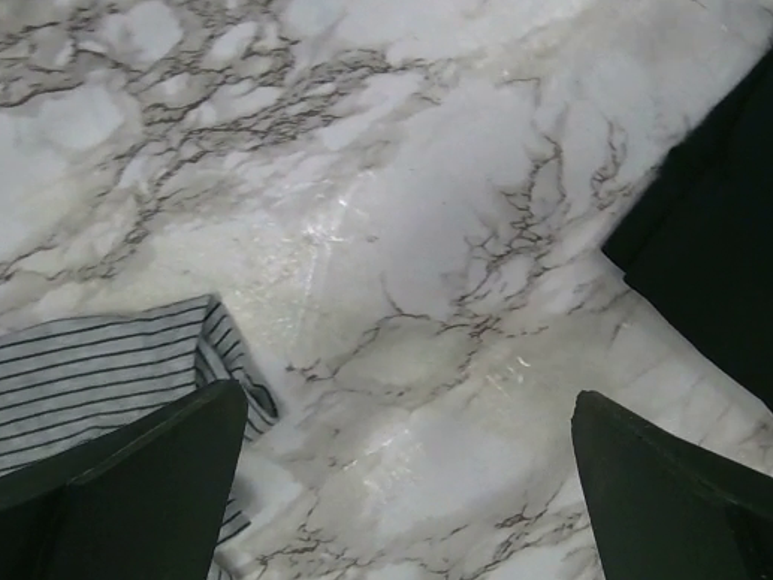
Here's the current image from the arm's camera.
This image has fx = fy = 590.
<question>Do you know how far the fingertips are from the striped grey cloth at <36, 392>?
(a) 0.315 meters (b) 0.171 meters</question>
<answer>b</answer>
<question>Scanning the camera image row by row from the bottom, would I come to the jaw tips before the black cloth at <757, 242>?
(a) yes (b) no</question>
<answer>a</answer>
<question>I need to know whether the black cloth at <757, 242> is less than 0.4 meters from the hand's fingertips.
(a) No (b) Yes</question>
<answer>b</answer>
